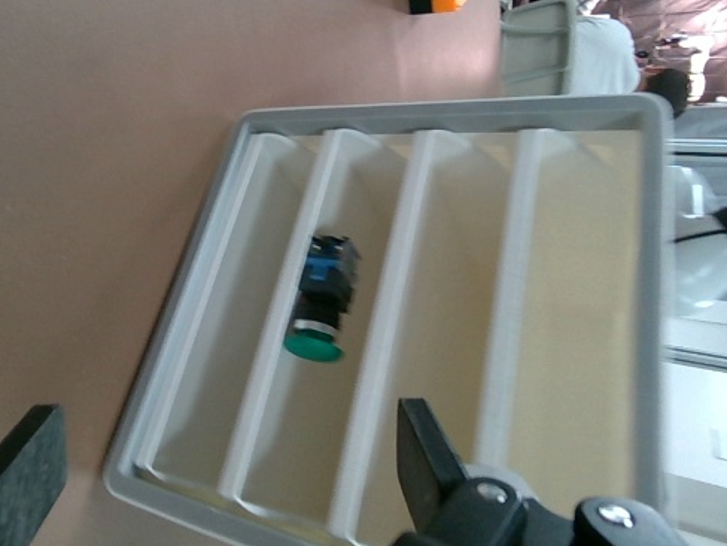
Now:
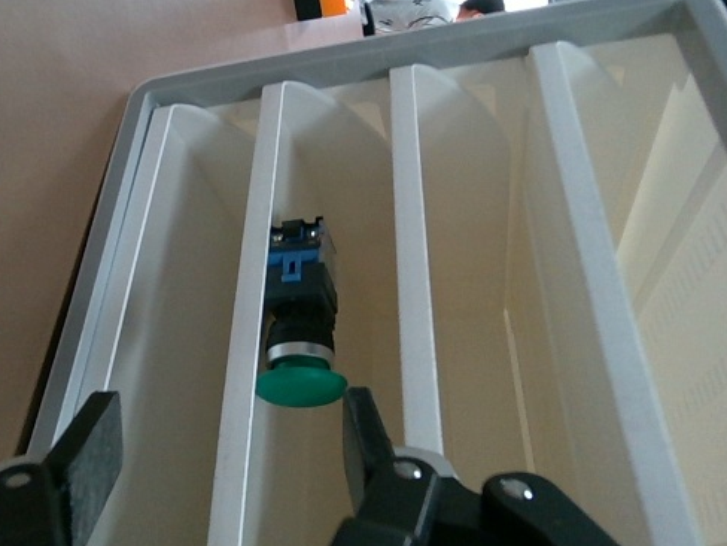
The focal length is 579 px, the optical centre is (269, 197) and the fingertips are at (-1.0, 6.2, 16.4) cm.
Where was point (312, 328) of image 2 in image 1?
[326, 313]
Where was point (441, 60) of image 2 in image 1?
[458, 127]
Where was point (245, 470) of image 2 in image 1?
[264, 393]
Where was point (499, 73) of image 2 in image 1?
[507, 139]
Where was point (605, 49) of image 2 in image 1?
[586, 135]
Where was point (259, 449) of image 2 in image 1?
[279, 382]
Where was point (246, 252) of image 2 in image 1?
[290, 255]
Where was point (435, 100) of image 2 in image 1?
[449, 156]
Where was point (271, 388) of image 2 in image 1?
[292, 346]
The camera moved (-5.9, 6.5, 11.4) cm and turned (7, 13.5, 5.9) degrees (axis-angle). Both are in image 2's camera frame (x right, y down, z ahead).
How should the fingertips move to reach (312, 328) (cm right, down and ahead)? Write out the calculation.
In image 1: (326, 313)
Lens distortion: small
With the camera's turn undone = (326, 313) rotated by (-7, -13.5, -5.9) degrees = (204, 390)
Shift in x = 204 - 312 = -108 px
Pixels from centre = 204 - 269 = -65 px
Depth = (focal length * move right - pixels from centre * move ahead) / shift = (579 * (-5.9) - (-65) * 11.4) / (-108) = (-3416.1 - (-741)) / (-108) = -2675.1 / (-108) = 24.8 cm
Right of the camera = (x - centre x) * depth / focal length = (312 - 269) * 24.8 / 579 = 1.8 cm
Down from the camera = (y - centre y) * depth / focal length = (328 - 197) * 24.8 / 579 = 5.6 cm
Offset = (right, down, depth) - fingertips = (1.8, 5.6, 24.8) - (-1.0, 6.2, 16.4) = (2.8, -0.6, 8.4) cm
Would closing now pinch that exact spot? no
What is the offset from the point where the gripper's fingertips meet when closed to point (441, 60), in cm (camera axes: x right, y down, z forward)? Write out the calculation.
In image 1: (458, 127)
Lens distortion: small
With the camera's turn undone = (458, 127) rotated by (-7, -13.5, -5.9) degrees = (310, 189)
Shift in x = 310 - 441 = -131 px
Pixels from centre = 310 - 269 = 41 px
Depth = (focal length * move right - pixels from centre * move ahead) / shift = (579 * (-5.9) - 41 * 11.4) / (-131) = (-3416.1 - 467.4) / (-131) = -3883.5 / (-131) = 29.6 cm
Right of the camera = (x - centre x) * depth / focal length = (441 - 269) * 29.6 / 579 = 8.8 cm
Down from the camera = (y - centre y) * depth / focal length = (60 - 197) * 29.6 / 579 = -7.0 cm
Offset = (right, down, depth) - fingertips = (8.8, -7.0, 29.6) - (-1.0, 6.2, 16.4) = (9.8, -13.2, 13.2) cm
Would closing now pinch that exact spot? no
